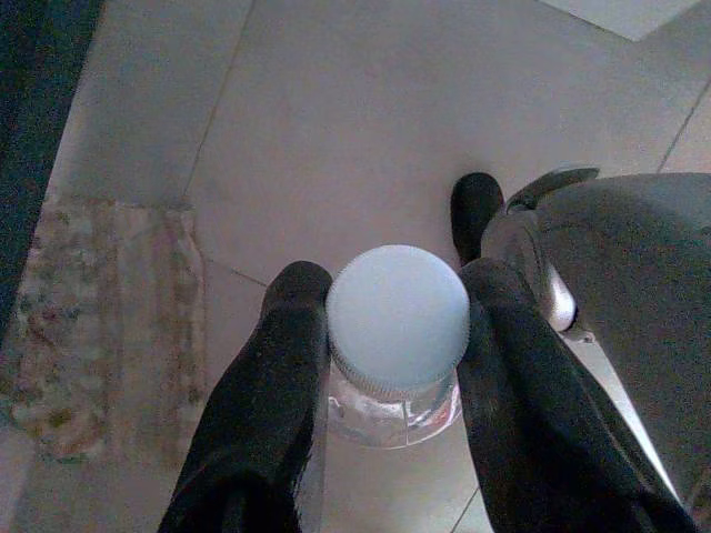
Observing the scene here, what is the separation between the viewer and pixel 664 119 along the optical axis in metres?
0.574

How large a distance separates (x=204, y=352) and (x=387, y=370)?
62.5cm

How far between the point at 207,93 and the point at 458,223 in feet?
1.233

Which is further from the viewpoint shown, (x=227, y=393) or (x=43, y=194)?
(x=43, y=194)

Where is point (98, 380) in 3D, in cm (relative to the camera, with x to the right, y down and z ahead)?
(-37.2, 16.4, 64.3)

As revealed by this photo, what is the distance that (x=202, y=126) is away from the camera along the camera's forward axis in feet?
2.005

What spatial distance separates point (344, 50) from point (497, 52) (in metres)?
0.194

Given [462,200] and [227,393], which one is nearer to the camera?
[227,393]

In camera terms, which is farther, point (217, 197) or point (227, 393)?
point (217, 197)

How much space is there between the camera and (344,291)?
0.278ft

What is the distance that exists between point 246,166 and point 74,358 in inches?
14.36

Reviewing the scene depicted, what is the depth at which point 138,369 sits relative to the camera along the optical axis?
25.39 inches

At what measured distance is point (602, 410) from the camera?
0.061 m

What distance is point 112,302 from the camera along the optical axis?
631mm

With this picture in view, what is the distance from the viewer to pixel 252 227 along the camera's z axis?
628 mm

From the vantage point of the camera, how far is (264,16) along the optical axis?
58.6cm

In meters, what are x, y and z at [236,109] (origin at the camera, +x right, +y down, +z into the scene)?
(-0.164, -0.209, 0.605)
